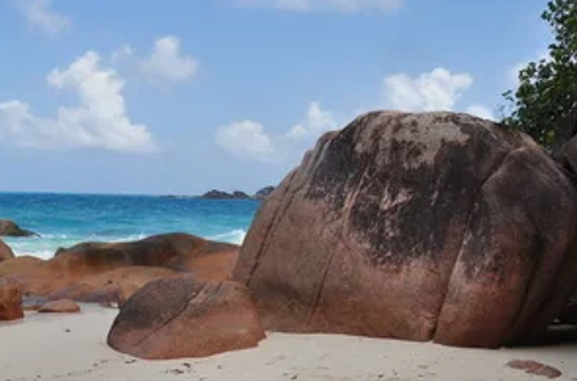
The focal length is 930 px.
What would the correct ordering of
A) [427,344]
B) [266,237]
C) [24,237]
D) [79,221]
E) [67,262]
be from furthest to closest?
1. [79,221]
2. [24,237]
3. [67,262]
4. [266,237]
5. [427,344]

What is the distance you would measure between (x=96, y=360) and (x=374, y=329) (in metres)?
2.48

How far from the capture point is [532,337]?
27.4 feet

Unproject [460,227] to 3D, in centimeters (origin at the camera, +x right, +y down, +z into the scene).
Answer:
(152, 33, 817)

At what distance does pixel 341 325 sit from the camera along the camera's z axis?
853 cm

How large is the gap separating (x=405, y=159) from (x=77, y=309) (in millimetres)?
6752

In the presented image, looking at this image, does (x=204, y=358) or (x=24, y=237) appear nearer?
(x=204, y=358)

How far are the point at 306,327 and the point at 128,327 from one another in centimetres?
167

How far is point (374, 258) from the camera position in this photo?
8.46m

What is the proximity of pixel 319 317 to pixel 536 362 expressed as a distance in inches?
89.9

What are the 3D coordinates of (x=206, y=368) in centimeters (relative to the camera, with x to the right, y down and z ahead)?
(-66, 143, 752)

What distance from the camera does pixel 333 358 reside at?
24.6 ft

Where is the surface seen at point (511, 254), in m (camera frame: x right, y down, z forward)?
(1.89, 0.55, 7.82)

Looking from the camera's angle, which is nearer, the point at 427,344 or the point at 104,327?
the point at 427,344

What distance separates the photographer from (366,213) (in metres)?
8.70

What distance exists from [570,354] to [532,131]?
739 centimetres

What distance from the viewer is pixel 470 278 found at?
7.89 metres

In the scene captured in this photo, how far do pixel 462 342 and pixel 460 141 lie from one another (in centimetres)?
188

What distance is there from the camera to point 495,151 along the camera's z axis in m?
8.37

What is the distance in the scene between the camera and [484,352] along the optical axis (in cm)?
762

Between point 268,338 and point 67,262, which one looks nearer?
point 268,338

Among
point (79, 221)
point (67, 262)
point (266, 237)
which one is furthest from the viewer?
point (79, 221)

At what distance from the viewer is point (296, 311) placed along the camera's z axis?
8.87m
